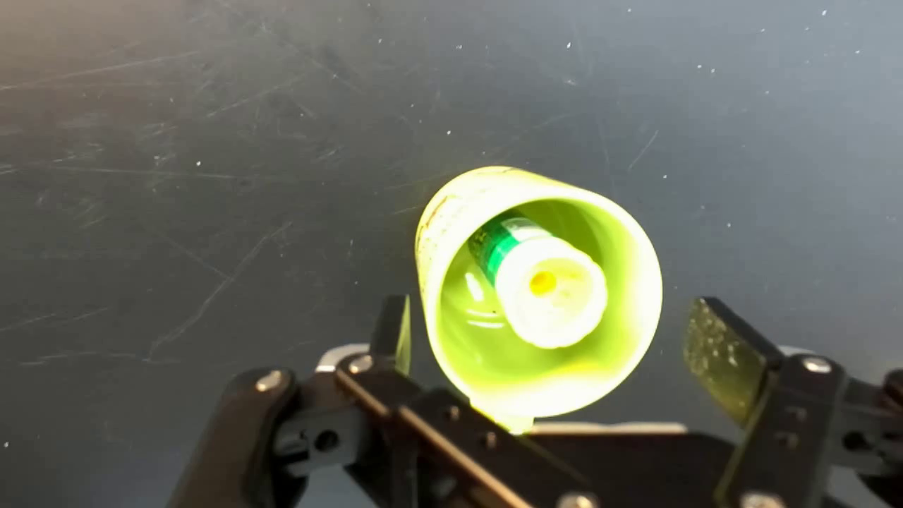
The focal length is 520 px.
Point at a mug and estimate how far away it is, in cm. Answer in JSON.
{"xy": [627, 324], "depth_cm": 19.0}
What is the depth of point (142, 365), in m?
0.27
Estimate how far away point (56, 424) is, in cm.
27.3
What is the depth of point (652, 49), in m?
0.26
